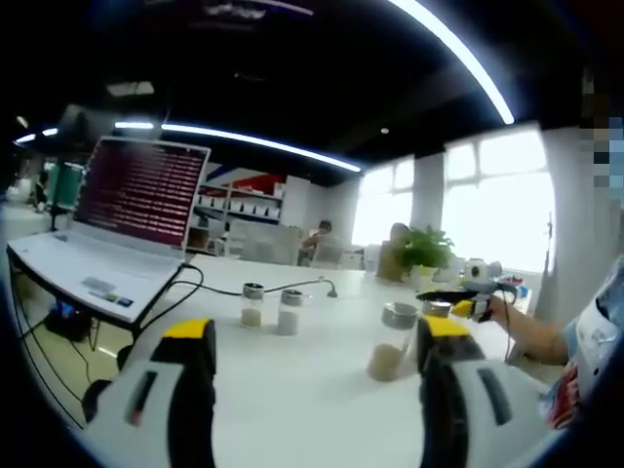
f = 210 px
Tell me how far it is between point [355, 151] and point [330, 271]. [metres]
3.48

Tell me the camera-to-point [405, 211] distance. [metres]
3.34

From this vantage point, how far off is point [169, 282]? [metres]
0.24

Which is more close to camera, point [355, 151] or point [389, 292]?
point [389, 292]

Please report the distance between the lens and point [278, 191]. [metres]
5.27

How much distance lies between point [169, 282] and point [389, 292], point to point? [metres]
0.89

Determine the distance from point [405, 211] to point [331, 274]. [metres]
2.63

